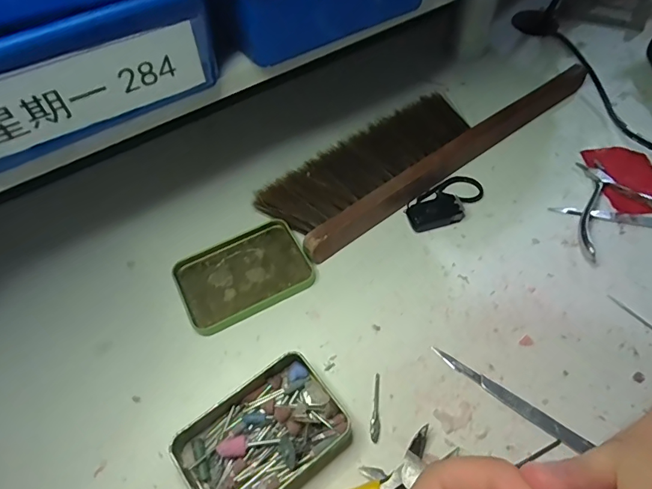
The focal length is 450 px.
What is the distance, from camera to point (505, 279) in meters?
0.349

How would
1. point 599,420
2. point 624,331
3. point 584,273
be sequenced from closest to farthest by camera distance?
point 599,420 → point 624,331 → point 584,273

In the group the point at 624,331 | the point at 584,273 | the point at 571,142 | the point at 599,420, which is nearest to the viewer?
the point at 599,420

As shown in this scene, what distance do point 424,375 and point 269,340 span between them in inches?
4.48

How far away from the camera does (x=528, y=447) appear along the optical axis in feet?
0.904

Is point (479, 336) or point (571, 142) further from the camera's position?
point (571, 142)

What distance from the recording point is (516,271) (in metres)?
0.352

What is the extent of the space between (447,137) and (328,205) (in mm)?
136

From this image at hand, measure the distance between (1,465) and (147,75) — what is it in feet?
0.859

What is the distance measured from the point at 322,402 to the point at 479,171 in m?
0.251

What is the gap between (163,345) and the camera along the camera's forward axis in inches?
13.19

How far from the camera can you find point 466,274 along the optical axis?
0.351m

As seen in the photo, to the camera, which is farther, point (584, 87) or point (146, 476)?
point (584, 87)

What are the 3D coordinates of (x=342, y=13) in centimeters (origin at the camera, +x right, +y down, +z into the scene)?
(1.1, -14.6, 28.3)

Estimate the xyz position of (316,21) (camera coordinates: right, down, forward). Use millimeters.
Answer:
(-5, -137, 276)

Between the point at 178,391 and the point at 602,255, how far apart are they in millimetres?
341

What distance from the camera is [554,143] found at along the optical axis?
43.7cm

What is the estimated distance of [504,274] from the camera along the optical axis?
0.351 m

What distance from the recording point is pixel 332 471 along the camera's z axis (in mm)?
278

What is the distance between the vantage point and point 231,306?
1.142ft

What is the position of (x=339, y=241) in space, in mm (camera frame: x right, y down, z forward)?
(11, -3, 362)

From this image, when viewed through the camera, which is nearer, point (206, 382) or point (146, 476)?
point (146, 476)

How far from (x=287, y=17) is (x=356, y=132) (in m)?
0.176
